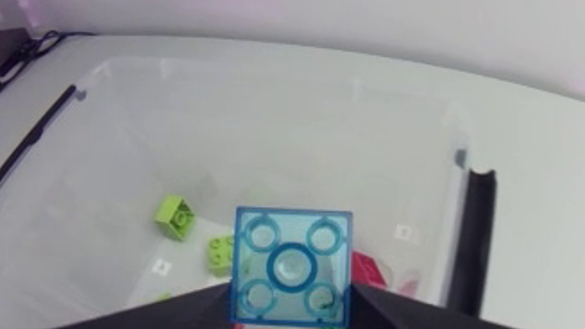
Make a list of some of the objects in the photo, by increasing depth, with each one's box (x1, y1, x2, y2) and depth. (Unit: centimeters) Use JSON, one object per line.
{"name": "red toy brick", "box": [351, 250, 388, 290], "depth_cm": 31.3}
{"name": "lime green toy brick", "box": [208, 234, 234, 275], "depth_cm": 35.6}
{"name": "lime green toy brick", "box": [156, 195, 195, 241], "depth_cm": 37.9}

